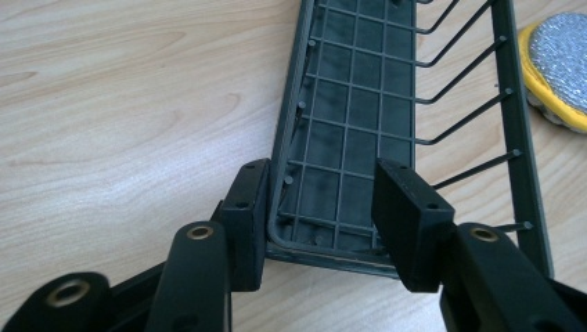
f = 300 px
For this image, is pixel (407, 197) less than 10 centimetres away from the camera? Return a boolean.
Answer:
True
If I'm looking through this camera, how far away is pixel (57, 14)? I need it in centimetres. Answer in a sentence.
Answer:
The range from the camera to pixel (57, 14) is 20.8 centimetres.
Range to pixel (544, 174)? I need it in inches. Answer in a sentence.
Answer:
In this image, the depth of pixel (544, 174) is roughly 9.1 inches.
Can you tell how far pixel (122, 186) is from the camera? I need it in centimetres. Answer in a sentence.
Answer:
The camera sees pixel (122, 186) at a depth of 18.0 centimetres.
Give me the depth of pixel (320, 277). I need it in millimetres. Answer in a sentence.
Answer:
Pixel (320, 277) sits 182 millimetres from the camera.
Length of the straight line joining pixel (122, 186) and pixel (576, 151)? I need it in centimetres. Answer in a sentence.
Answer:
The actual distance between pixel (122, 186) and pixel (576, 151) is close to 34.0 centimetres.
